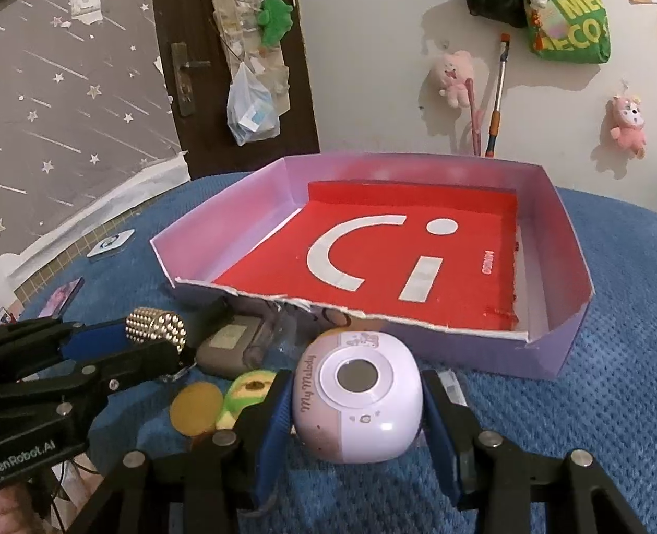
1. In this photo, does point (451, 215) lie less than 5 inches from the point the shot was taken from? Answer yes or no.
No
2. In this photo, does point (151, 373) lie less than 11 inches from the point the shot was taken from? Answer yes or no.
Yes
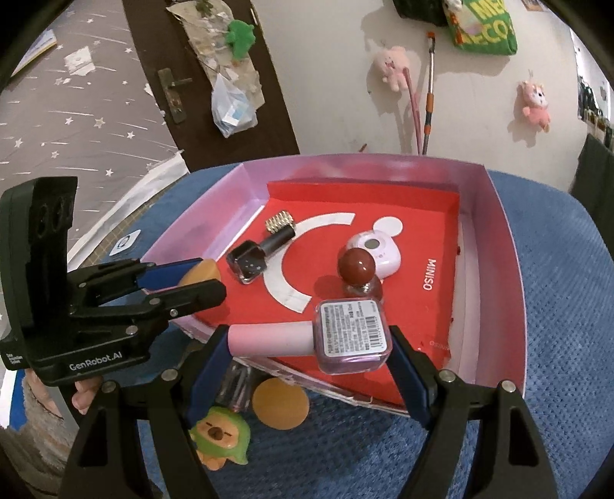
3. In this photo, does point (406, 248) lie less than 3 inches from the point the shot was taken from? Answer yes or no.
No
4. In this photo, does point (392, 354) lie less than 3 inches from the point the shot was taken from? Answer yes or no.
No
